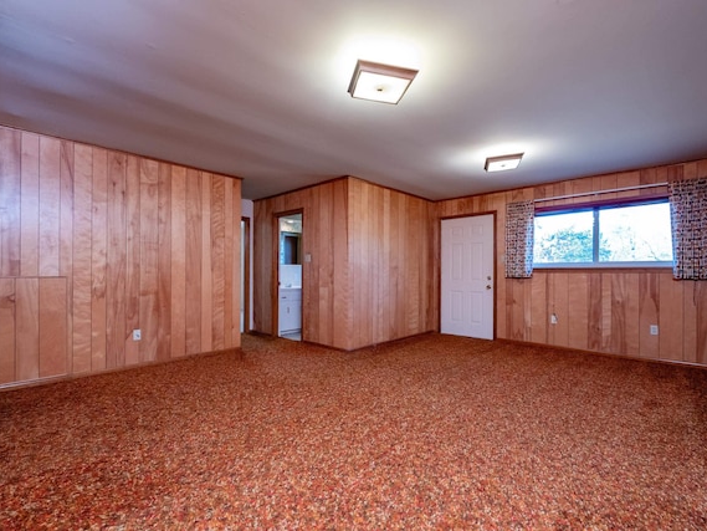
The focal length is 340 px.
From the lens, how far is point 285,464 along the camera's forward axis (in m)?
1.88

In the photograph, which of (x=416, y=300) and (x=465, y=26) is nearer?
(x=465, y=26)

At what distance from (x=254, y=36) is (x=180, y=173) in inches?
108

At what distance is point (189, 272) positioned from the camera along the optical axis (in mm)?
4133

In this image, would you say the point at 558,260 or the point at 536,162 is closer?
the point at 536,162

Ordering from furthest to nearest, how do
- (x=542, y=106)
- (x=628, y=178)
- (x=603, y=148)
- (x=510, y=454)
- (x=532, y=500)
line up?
1. (x=628, y=178)
2. (x=603, y=148)
3. (x=542, y=106)
4. (x=510, y=454)
5. (x=532, y=500)

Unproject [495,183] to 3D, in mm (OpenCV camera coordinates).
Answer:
(2067, -1197, 4886)

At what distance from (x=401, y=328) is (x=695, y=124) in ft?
13.1

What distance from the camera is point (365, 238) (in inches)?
188

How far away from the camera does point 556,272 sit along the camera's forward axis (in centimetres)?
478

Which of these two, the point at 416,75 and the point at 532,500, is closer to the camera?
the point at 532,500

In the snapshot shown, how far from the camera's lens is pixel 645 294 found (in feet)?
13.5

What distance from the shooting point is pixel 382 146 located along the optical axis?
11.4 feet

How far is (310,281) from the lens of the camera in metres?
5.07

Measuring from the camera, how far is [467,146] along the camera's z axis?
3.44m

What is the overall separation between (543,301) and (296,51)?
4620 mm

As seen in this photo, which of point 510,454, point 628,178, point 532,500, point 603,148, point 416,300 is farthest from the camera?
point 416,300

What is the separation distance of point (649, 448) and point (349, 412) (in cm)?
193

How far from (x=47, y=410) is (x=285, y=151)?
302 centimetres

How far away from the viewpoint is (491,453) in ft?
6.59

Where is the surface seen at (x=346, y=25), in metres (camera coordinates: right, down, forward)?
(-0.04, -1.25, 1.75)

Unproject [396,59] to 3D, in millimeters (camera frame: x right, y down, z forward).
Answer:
(262, -1243, 2019)

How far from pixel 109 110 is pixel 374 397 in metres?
3.19
